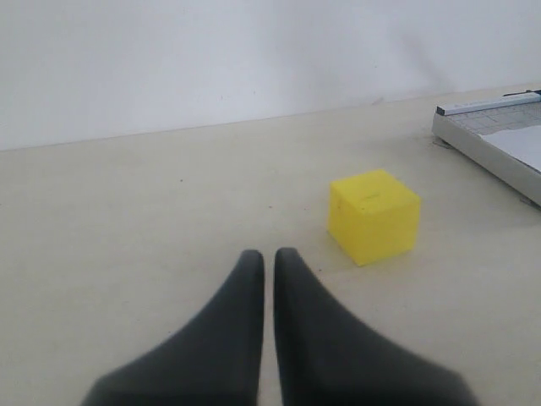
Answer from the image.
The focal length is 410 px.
Would moving the gripper 150 millimetres in its pointing direction leave it still before the yellow cube at x=374, y=211? (Y/N)
Y

The yellow cube at x=374, y=211: left or right of the hand?
right

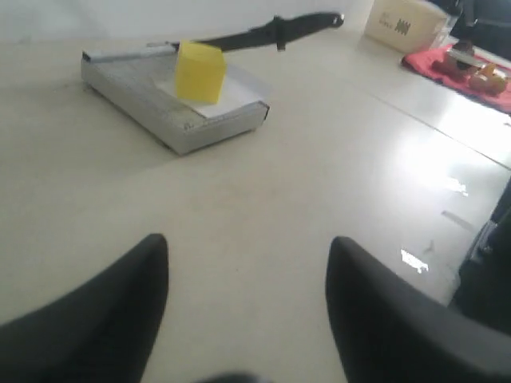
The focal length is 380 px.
Would moving the gripper 270 millimetres in its pointing direction leave it still before the yellow cube at x=201, y=67? (Y/N)
Y

The yellow cube at x=201, y=67: left or right of the hand?
left

